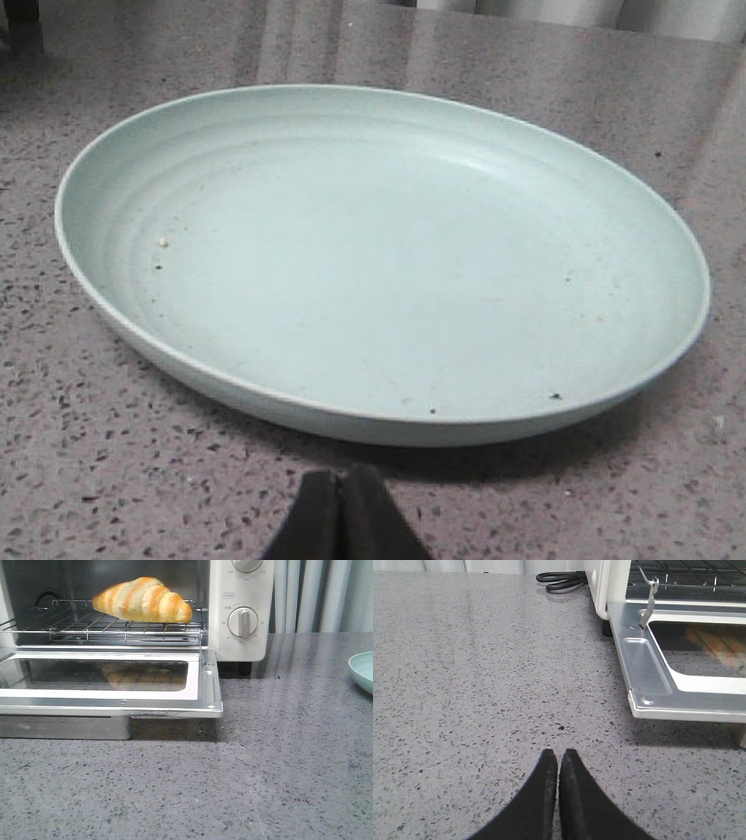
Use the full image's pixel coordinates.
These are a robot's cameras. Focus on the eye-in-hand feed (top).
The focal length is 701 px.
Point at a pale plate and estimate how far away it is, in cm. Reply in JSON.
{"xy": [380, 259], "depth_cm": 24.4}
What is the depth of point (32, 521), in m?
0.153
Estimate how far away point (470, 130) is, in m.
0.300
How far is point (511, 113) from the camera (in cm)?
38.2
